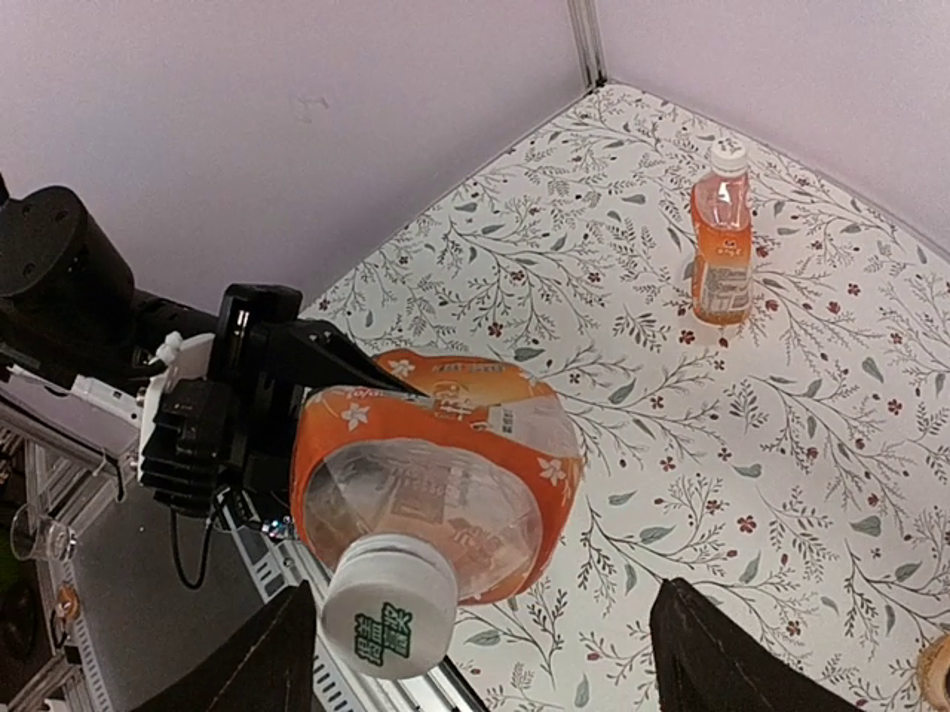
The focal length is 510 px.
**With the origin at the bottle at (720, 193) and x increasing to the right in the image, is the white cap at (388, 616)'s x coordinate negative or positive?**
negative

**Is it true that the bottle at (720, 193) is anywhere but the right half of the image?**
no

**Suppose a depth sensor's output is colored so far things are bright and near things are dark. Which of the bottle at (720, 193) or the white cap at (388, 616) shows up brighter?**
the bottle

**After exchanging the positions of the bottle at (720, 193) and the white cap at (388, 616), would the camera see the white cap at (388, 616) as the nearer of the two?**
no

